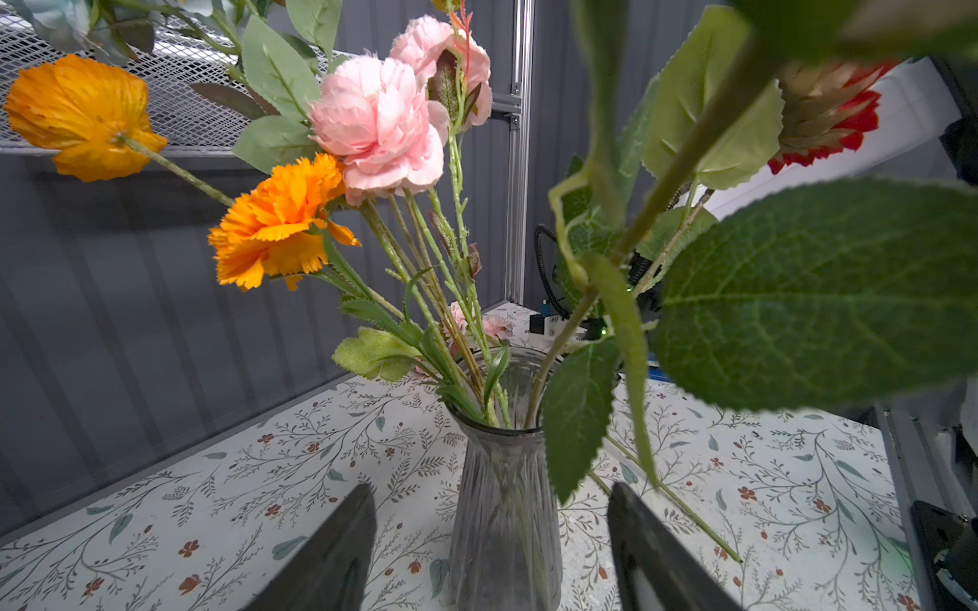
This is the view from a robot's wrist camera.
<question>If you pan a magnifier downward starting at the photo's top edge, which of the rose at (378, 123) or the smoky ribbed vase does it pass over first?</question>
<answer>the rose</answer>
<question>Of the rose at (378, 123) and the smoky ribbed vase, is the smoky ribbed vase the one that isn't nearer the camera?</question>
<answer>yes</answer>
<question>Is pulling the green leaf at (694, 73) to the left in the photo a way to move it away from the rose at (378, 123)?</question>
<answer>no</answer>
<question>Looking from the camera, should the label 'the smoky ribbed vase is on the right of the green leaf' be rejected?</question>
<answer>yes</answer>
<question>Relative to the rose at (378, 123), is a rightward gripper move in the camera view a move away from or toward it?</question>
<answer>away from</answer>
